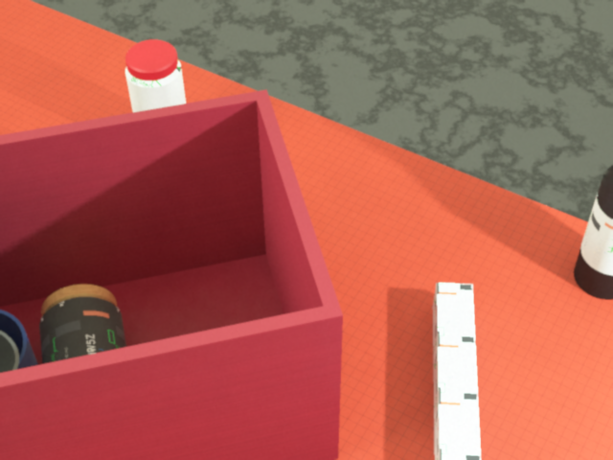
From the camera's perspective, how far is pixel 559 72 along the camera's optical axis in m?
2.690

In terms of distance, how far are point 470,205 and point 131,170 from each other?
0.391 m

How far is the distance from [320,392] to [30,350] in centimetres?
25.8

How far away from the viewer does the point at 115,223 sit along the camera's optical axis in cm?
96.2

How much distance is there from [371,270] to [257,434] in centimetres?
26.9

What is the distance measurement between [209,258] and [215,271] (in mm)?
16

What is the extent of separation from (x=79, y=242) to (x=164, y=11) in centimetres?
203.0

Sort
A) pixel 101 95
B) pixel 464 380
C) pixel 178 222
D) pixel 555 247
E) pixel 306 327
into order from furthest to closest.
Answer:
pixel 101 95, pixel 555 247, pixel 178 222, pixel 464 380, pixel 306 327

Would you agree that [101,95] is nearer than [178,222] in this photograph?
No

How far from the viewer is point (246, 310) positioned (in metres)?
1.005

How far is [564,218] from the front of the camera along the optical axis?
1.086m

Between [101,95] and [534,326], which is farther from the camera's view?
[101,95]

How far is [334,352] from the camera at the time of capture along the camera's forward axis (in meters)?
0.767

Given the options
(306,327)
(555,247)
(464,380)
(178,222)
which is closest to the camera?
(306,327)

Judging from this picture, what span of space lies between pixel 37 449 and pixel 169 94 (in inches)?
17.81

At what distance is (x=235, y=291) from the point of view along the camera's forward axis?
1.021m

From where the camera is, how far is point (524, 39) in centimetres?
278.3

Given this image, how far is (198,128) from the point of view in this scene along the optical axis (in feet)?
2.944

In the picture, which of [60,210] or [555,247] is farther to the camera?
[555,247]

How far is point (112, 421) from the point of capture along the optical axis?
0.762 metres

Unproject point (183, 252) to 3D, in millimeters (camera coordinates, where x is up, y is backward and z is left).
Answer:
(-23, -1018, 126)

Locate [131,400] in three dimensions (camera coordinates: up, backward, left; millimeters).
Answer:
(-128, -747, 132)

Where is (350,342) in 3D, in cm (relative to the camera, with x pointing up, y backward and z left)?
(-11.1, -98.2, -4.3)
